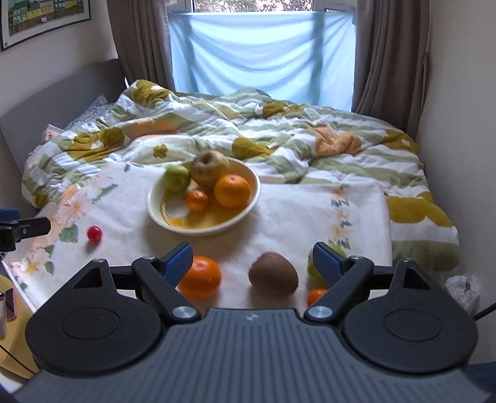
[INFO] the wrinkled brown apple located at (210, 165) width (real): 0.067 m
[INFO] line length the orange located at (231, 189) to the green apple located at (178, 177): 0.107 m
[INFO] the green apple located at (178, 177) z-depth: 0.395 m
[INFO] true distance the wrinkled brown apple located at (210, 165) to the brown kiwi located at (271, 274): 0.212 m
